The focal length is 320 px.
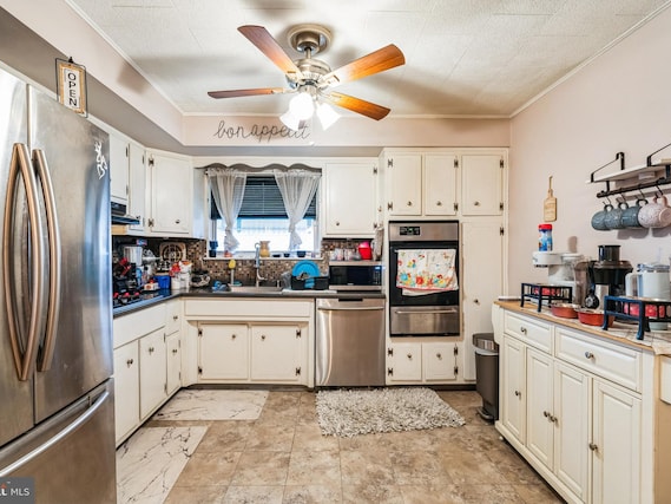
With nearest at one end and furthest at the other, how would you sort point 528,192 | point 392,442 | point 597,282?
point 597,282
point 392,442
point 528,192

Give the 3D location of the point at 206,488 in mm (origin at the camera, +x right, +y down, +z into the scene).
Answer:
(-713, 1306, 1773)

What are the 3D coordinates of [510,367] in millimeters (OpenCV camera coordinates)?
(1152, 763, 2149)

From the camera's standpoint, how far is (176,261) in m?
3.44

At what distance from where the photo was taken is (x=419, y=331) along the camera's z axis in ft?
9.81

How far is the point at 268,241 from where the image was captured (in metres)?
3.60

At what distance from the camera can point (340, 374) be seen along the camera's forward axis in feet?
9.75

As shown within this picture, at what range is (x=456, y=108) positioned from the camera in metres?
2.84

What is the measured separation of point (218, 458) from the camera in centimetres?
203

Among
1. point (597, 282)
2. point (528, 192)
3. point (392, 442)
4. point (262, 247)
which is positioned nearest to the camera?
point (597, 282)

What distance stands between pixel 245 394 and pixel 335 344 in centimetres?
93

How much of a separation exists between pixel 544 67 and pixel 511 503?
266cm

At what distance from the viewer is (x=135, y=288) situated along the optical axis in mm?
2561

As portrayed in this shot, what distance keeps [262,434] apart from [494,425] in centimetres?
172

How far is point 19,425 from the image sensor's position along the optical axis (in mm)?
897

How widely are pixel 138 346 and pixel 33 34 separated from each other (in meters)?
1.85

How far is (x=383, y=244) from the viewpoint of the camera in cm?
307

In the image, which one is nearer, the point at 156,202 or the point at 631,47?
the point at 631,47

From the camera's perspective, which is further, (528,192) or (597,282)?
(528,192)

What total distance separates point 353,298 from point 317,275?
0.52 meters

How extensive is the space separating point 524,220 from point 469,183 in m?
0.57

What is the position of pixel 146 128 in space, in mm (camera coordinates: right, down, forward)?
(-1506, -988, 2543)
